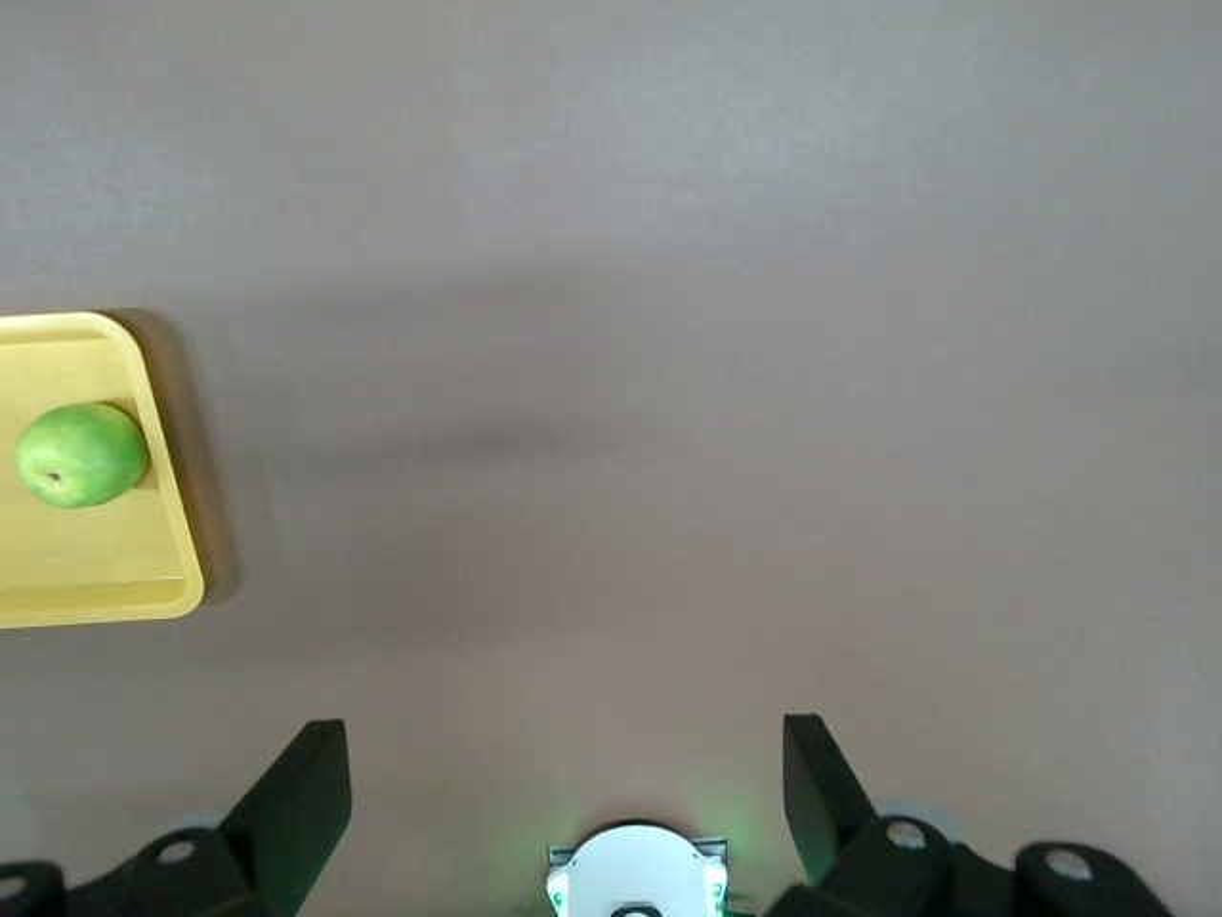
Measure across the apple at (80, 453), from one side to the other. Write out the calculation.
Actual size ≈ 7.5 cm
Opposite edges: (74, 406), (88, 505)
Size in the image = √((88 - 74)² + (505 - 406)²) = 100 px
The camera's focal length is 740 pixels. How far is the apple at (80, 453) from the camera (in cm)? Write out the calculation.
Distance from the camera = focal length · actual size / size in the image = 740 · 7.5 / 100 = 55.5 cm
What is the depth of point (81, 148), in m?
0.534
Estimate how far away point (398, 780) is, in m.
0.735
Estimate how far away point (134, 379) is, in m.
0.563
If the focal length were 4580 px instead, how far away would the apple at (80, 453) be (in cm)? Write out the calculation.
Distance from the camera = focal length · actual size / size in the image = 4580 · 7.5 / 100 = 343.5 cm
